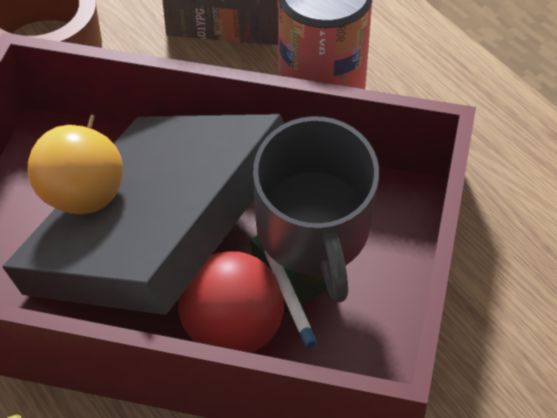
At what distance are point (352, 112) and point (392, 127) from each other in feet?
0.11

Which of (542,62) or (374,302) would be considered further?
(542,62)

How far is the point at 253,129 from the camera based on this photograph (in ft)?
2.65

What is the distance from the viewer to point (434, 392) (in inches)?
30.40

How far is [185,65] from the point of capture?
2.864 ft

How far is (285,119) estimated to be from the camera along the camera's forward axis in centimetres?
88.5

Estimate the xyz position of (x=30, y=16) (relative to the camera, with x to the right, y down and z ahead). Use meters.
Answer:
(-0.224, -0.174, 1.014)

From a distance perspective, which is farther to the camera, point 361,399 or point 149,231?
point 149,231

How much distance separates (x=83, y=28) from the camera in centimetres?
94.4

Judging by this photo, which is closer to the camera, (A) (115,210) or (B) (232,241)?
(A) (115,210)

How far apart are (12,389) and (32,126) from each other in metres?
0.25

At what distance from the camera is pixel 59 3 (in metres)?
1.00

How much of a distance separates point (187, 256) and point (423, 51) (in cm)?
35.8

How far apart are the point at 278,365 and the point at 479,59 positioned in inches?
16.05

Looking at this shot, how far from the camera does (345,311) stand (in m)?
0.81

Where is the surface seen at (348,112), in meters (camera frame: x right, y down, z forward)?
(0.054, -0.074, 0.863)

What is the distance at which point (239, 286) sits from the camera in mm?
739
